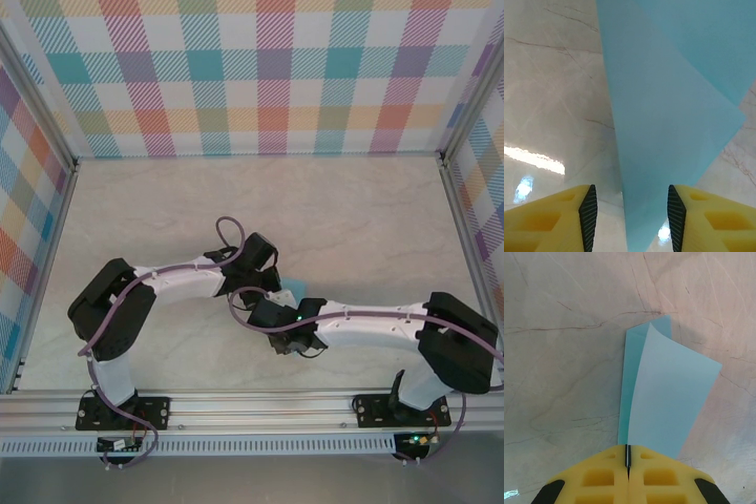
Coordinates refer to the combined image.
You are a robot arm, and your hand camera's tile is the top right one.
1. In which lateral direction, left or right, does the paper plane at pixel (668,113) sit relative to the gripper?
Right
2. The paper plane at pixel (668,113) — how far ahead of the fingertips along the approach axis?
3.8 cm
